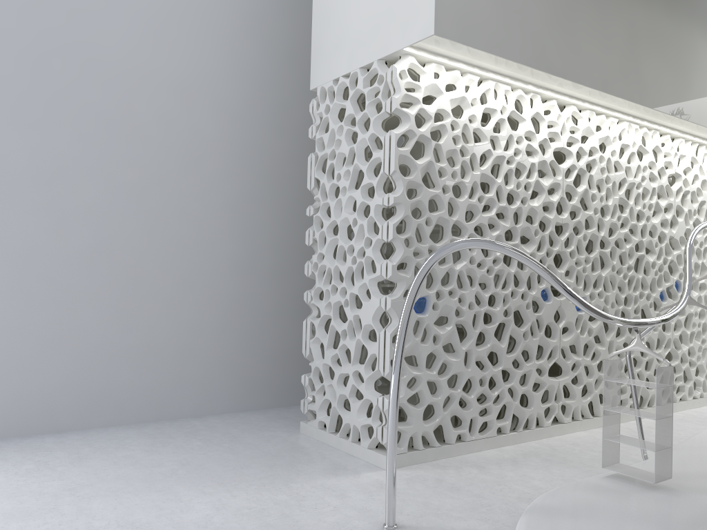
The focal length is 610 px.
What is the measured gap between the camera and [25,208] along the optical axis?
5159 millimetres

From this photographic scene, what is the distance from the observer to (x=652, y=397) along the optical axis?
6.66 m

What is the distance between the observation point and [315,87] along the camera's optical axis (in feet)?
18.1

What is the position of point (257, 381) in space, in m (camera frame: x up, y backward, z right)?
(-1.22, -6.40, -1.00)

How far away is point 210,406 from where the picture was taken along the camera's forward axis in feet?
20.0

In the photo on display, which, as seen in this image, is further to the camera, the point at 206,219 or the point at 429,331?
the point at 206,219

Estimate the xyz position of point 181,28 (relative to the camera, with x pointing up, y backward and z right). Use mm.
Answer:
(2294, -5940, -1665)

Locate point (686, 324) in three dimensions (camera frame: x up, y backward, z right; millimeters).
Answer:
(-696, -7131, 3880)

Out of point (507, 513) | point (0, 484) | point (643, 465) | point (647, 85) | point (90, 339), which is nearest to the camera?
point (507, 513)

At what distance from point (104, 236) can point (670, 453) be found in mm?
4775

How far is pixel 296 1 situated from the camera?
668cm

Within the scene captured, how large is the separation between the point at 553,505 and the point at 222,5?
5.41 m

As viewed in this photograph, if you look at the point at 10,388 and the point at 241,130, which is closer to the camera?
the point at 10,388

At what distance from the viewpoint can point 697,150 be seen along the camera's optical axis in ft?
24.2

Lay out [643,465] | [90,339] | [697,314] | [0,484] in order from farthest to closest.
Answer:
[697,314], [90,339], [643,465], [0,484]

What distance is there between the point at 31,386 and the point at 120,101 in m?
2.62

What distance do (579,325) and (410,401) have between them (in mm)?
1981

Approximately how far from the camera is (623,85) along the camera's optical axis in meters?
5.59

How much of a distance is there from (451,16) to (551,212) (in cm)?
216

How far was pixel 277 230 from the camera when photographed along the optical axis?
6542 mm

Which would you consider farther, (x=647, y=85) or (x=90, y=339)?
(x=647, y=85)

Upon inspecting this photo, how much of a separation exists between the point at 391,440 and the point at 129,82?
13.6ft

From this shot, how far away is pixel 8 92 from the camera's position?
5088 millimetres
